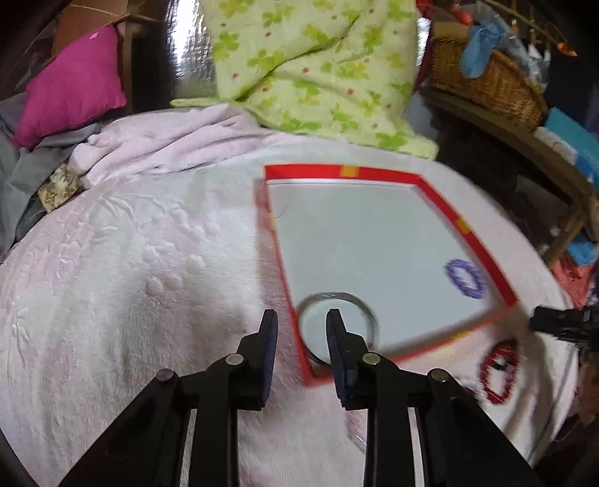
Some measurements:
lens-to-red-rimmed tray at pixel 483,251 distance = 23.2cm
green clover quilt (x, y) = 314,64
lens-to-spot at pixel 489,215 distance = 38.8cm
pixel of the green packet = not in the image
